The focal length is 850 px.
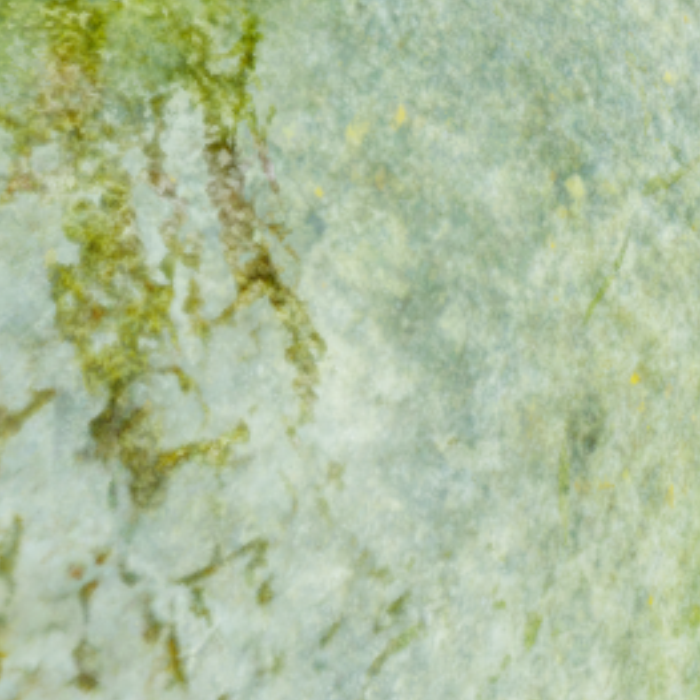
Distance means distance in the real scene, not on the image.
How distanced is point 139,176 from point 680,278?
6.48 feet

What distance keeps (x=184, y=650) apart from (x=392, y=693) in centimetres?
62

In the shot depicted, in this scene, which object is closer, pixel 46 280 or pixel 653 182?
pixel 46 280

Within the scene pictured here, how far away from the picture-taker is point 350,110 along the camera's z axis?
8.62ft

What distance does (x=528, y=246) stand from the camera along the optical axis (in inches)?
111

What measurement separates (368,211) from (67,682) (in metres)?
1.51

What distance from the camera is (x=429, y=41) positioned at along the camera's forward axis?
9.07 feet

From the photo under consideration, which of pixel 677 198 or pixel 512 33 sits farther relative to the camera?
pixel 677 198

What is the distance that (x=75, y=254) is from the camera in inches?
90.7

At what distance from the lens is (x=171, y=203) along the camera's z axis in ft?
7.87

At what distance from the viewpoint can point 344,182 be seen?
8.51 feet

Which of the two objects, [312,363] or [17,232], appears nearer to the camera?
[17,232]

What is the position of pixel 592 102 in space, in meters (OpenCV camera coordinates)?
(0.89, -0.91, 3.02)

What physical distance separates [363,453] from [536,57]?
1.55 metres

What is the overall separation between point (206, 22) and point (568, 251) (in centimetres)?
138

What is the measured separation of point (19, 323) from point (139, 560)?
0.68 m

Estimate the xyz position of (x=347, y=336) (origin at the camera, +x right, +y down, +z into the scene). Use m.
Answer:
(0.00, -0.04, 2.53)

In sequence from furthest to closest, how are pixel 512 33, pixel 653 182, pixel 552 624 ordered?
pixel 653 182 > pixel 512 33 > pixel 552 624

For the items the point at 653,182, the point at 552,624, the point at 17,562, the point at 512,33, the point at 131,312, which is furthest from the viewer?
the point at 653,182

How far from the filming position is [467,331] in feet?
8.81

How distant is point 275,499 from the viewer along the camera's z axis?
7.82ft

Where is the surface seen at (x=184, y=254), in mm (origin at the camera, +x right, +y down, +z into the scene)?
(-444, -268, 2390)

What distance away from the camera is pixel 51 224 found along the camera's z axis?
7.55 ft
